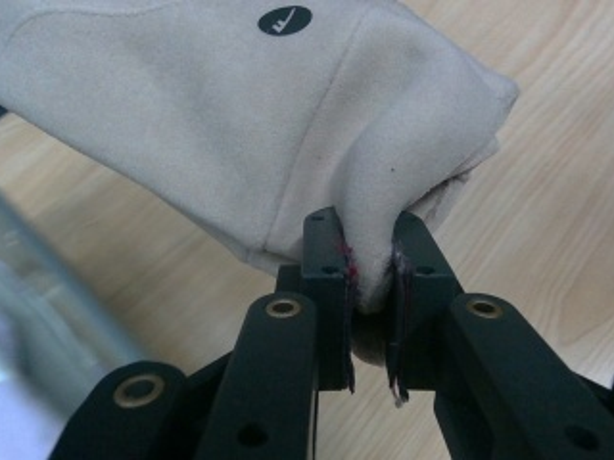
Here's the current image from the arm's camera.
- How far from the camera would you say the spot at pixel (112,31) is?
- ~13.6 centimetres
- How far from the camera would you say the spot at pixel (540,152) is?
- ~26.1 centimetres
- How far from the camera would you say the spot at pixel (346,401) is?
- ~20.8 centimetres
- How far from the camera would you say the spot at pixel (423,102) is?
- ~10.5 centimetres
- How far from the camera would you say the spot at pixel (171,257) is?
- ~27.5 centimetres
